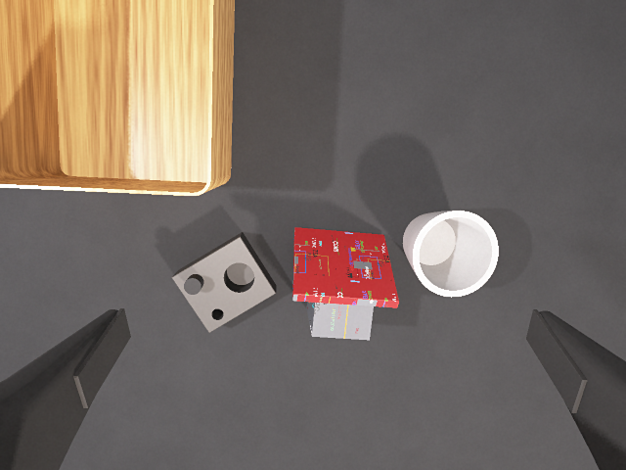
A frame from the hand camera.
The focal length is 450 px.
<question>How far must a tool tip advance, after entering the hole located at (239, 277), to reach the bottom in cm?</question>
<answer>2.3</answer>
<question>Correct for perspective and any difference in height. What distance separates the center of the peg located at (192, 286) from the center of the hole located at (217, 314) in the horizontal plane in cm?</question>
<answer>3.3</answer>
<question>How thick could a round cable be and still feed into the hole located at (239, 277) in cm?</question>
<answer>2.6</answer>
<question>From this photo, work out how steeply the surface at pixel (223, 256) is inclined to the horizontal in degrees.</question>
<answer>0</answer>
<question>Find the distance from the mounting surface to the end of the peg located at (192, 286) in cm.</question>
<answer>1.4</answer>
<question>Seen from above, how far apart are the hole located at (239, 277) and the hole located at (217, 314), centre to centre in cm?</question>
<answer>3.7</answer>
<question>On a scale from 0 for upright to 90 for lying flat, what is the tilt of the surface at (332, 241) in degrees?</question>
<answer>30</answer>
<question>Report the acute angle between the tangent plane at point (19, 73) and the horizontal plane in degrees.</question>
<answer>90</answer>
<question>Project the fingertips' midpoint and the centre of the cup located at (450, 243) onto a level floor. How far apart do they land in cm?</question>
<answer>12.9</answer>
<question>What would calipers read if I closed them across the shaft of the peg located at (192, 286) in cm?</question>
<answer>1.4</answer>
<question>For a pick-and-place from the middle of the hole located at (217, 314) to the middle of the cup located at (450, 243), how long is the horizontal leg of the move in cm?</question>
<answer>19.7</answer>
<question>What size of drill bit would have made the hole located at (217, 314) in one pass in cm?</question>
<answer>1.0</answer>
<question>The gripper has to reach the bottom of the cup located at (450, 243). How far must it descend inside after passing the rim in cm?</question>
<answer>5.5</answer>
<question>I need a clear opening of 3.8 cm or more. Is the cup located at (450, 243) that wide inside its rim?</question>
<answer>Yes.</answer>
